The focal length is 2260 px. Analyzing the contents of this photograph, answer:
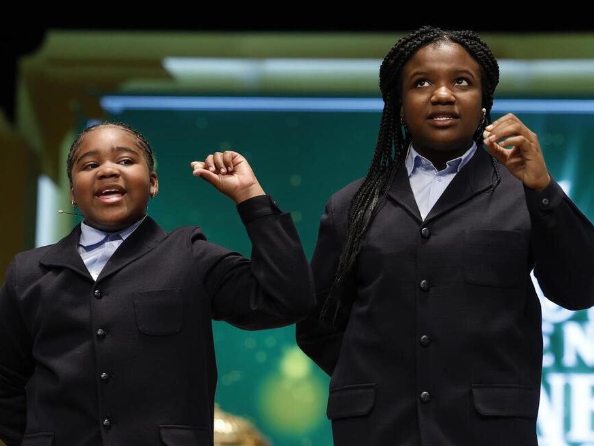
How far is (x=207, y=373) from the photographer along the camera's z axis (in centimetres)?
479

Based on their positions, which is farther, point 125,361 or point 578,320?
point 578,320

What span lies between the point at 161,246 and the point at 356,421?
64 centimetres

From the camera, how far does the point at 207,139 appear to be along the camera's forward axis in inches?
378

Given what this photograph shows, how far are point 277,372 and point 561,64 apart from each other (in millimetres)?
1742

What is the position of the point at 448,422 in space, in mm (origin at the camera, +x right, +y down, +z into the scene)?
(298, 393, 4462)

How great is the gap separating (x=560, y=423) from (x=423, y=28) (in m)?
4.22

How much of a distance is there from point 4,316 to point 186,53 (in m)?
4.72

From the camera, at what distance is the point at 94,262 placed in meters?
4.94

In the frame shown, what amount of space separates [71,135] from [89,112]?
0.45 feet

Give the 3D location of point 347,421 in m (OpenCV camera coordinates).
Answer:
(0.10, 0.41, 4.65)

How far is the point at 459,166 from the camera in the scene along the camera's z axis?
4.87 metres

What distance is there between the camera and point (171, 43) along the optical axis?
31.3 ft

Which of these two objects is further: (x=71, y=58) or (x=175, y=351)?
(x=71, y=58)

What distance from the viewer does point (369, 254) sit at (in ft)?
15.6

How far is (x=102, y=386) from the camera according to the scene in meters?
4.61

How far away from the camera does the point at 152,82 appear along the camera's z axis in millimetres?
9584

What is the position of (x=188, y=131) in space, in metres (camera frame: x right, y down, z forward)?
(-0.46, -0.39, 9.58)

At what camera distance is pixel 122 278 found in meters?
4.82

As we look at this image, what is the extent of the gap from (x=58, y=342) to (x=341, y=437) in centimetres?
63

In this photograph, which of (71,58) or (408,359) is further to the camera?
(71,58)
